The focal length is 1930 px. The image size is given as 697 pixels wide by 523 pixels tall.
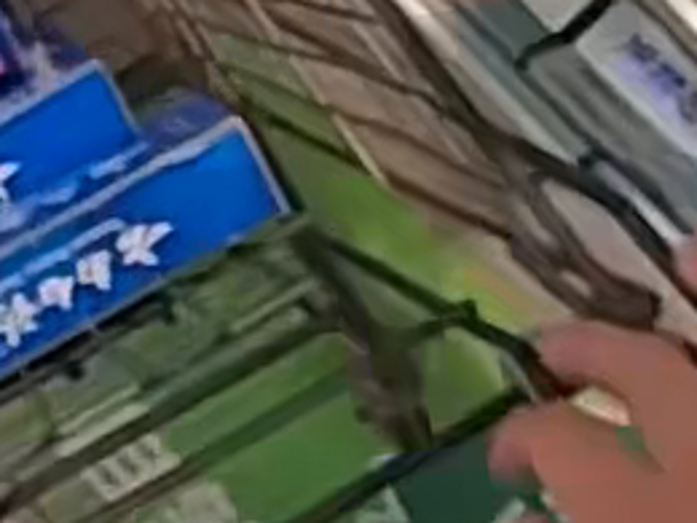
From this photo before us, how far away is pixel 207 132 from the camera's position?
0.69 metres

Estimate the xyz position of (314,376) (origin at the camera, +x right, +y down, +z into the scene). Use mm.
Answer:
(-25, 84, 1407)

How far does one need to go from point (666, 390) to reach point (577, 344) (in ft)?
0.12

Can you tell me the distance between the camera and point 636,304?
1.920 feet

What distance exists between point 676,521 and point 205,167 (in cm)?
24.9

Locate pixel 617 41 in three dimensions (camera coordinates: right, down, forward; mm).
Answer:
(153, -126, 1124)

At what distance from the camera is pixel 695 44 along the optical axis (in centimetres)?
109.0

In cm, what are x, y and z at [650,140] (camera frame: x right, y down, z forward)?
(17.9, -7.2, 117.4)

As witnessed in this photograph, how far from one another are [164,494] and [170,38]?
505 mm

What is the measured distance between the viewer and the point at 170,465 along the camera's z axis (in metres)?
1.40

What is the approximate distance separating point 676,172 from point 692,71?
0.09 m

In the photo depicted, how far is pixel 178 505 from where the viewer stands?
4.591 feet

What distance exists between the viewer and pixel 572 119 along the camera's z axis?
122.2 cm

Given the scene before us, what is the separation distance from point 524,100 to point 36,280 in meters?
0.61

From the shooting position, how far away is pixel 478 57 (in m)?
1.23

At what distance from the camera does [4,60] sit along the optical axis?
2.403 feet

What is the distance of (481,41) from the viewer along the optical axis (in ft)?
4.00
